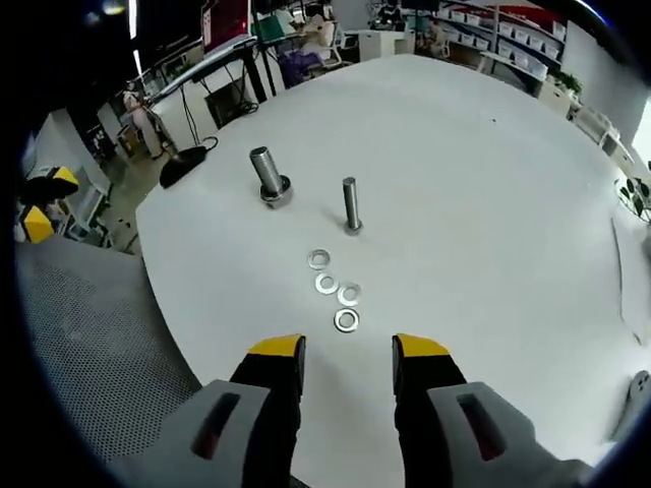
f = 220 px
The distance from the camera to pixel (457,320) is 0.143 m.
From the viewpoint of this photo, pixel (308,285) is 0.176 m away.
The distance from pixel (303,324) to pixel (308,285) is 0.034 m.
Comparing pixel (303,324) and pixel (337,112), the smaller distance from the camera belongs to pixel (303,324).
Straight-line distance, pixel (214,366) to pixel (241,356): 0.034 m.
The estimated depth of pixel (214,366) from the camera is 0.143 m.
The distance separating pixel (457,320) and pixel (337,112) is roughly 0.366 m.
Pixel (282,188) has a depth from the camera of 0.212 m.
